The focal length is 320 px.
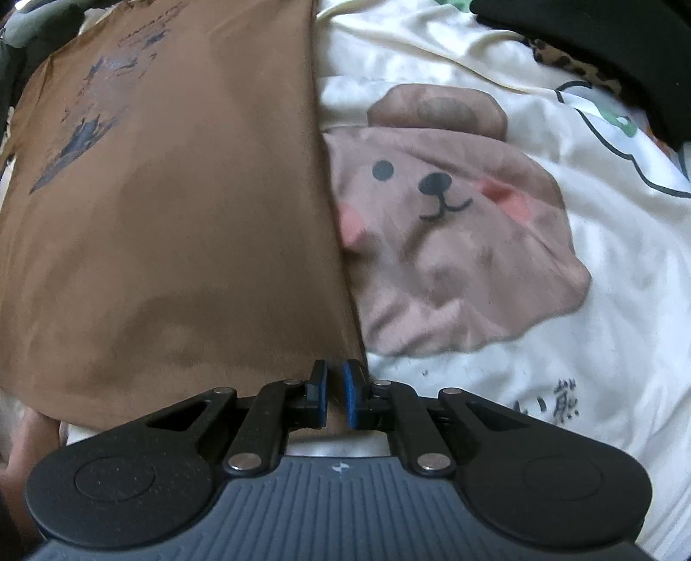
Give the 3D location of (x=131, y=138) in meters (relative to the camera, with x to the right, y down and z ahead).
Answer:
(-0.175, -0.124, 0.200)

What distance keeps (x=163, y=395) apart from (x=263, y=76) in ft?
0.694

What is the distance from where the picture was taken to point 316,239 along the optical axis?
0.510 ft

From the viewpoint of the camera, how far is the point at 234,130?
17.4 centimetres

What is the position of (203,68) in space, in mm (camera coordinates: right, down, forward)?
(-113, -180, 197)

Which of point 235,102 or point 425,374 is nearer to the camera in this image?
point 425,374

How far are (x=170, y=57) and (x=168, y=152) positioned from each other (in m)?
0.146

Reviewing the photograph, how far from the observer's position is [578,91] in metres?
0.143

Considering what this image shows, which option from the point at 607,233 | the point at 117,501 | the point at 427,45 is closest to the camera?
the point at 117,501

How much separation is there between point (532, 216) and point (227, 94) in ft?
0.684

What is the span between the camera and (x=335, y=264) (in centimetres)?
15.4

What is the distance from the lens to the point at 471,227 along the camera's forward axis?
5.64 inches

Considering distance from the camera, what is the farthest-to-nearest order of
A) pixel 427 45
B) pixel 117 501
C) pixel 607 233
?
1. pixel 427 45
2. pixel 607 233
3. pixel 117 501

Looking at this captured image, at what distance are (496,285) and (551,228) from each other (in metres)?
0.047

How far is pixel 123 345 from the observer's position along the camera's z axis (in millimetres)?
155

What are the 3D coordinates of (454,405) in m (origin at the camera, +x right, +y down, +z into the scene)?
(0.030, 0.032, 0.077)

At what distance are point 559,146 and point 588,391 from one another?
0.464ft

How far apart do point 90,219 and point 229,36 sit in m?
0.195

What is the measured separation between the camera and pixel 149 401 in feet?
0.488

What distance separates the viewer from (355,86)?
0.542 ft

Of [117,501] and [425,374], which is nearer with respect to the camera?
[117,501]

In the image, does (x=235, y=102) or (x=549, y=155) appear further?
(x=235, y=102)

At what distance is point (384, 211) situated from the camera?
5.93 inches
